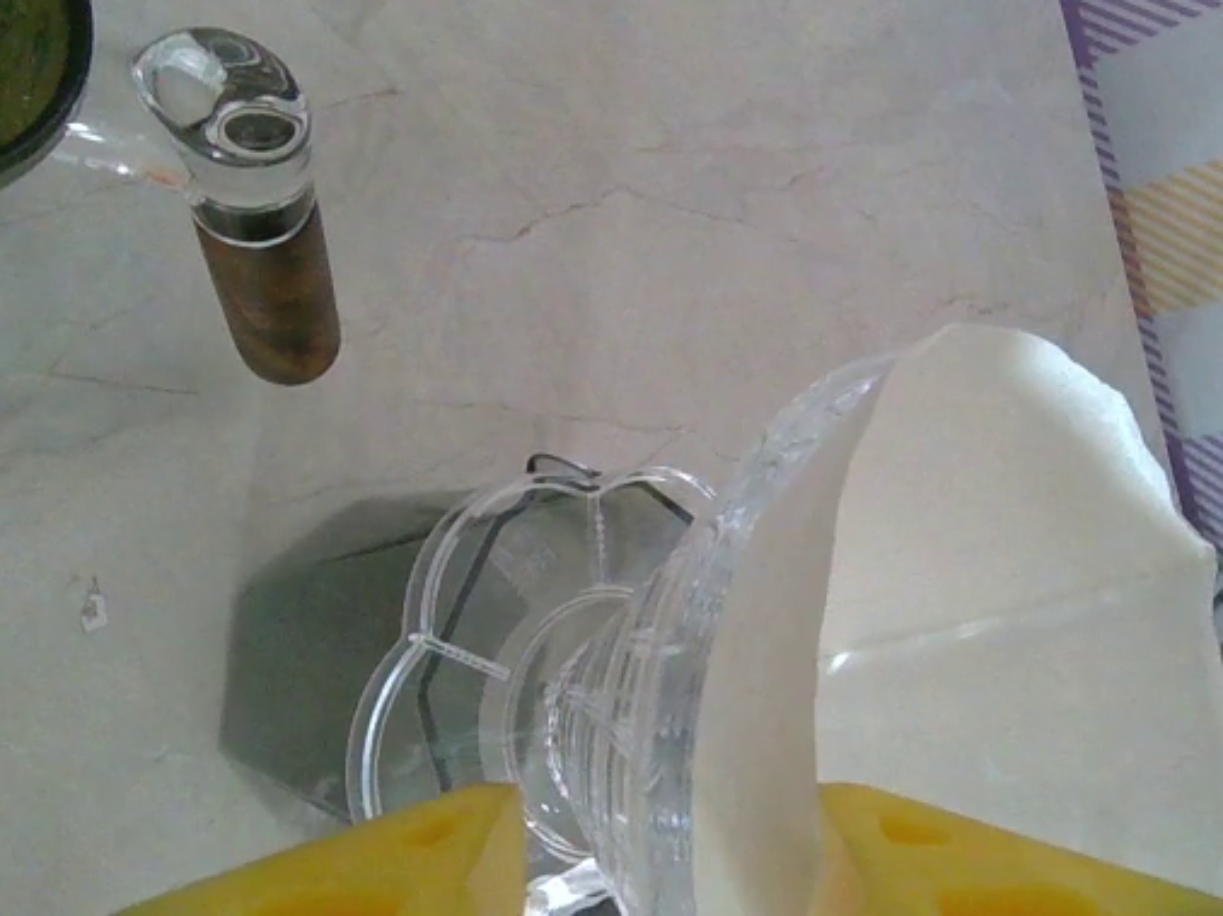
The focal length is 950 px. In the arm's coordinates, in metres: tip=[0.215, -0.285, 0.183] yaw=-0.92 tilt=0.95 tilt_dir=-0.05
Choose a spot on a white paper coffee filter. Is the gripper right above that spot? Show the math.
White paper coffee filter: at (1011, 617)
Going straight down, the gripper lands at: (665, 833)
Error right in the image ≈ 0.080 m
Error up in the image ≈ 0.024 m
Image right, in the arm's axes = (cos(yaw), sin(yaw)) = (cos(-0.92), sin(-0.92)) = (0.606, -0.796)
Image up, in the arm's axes = (-sin(yaw), cos(yaw)) = (0.796, 0.606)
Move = error right × image right + error up × image up = 0.080 × (0.606, -0.796) + 0.024 × (0.796, 0.606) = (0.068, -0.049) m
Target = tip + move = (0.215, -0.285) + (0.068, -0.049) = (0.283, -0.334) m
Length of the move = √(0.068² + (-0.049)²) = 0.084 m
Lined up (within 0.02 m)? 0.084 ≥ 0.02, so no
